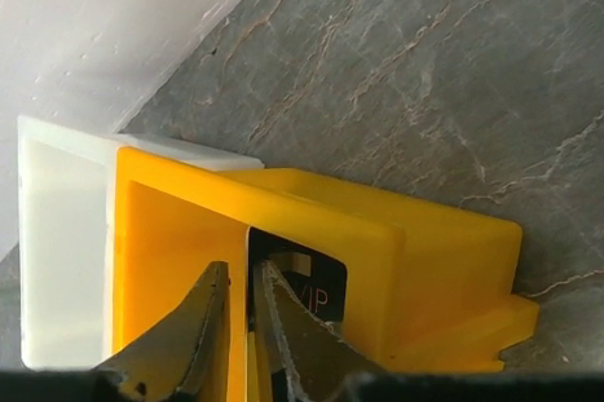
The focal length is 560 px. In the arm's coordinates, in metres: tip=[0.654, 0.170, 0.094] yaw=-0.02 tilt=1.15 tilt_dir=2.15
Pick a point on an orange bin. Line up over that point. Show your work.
Orange bin: at (433, 309)
Going straight down, the gripper lands at: (416, 252)
Error right in the picture ≈ 0.038 m
Error up in the picture ≈ -0.007 m
Picture right, in the arm's axes = (cos(yaw), sin(yaw)) = (cos(-0.02), sin(-0.02)) = (1.000, -0.020)
Picture up, in the arm's axes = (-sin(yaw), cos(yaw)) = (0.020, 1.000)
Move = error right · picture right + error up · picture up = 0.038 · (1.000, -0.020) + (-0.007) · (0.020, 1.000) = (0.038, -0.008) m
New position = tip + move = (0.654, 0.170) + (0.038, -0.008) = (0.692, 0.162) m
Length of the move = √(0.038² + (-0.008)²) = 0.039 m
Already lined up (within 0.02 m)? 0.039 ≥ 0.02, so no
